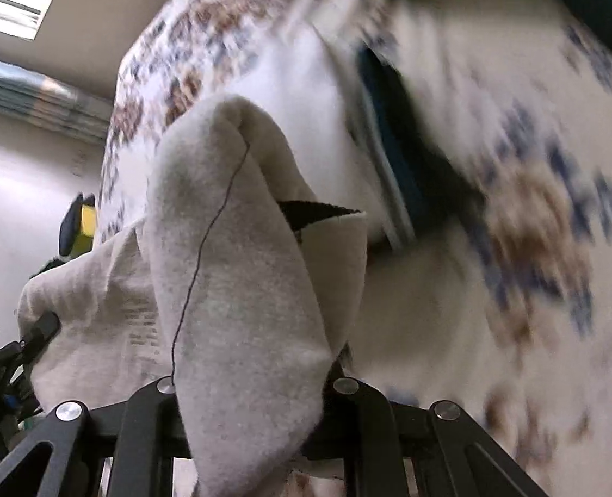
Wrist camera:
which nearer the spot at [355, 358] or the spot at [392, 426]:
spot at [392, 426]
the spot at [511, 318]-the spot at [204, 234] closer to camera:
spot at [204, 234]
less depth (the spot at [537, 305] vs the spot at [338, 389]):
spot at [338, 389]
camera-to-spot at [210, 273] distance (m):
0.079
